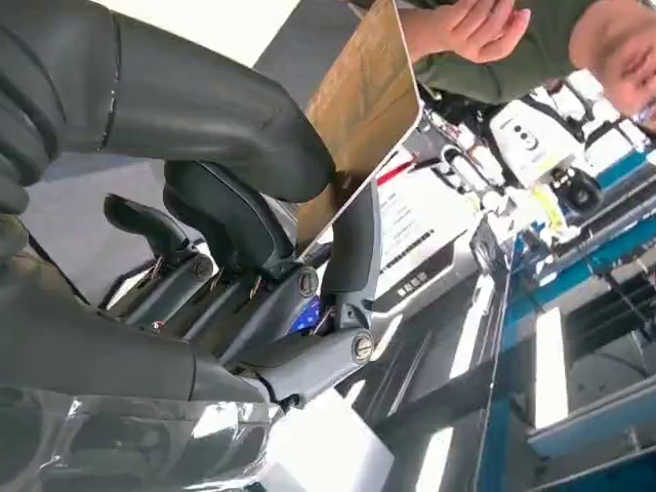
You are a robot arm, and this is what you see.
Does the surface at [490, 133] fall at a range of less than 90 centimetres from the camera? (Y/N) N
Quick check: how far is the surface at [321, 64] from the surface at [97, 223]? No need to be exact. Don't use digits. One hundred seventy-two centimetres
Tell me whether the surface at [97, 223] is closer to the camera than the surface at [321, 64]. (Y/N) Y
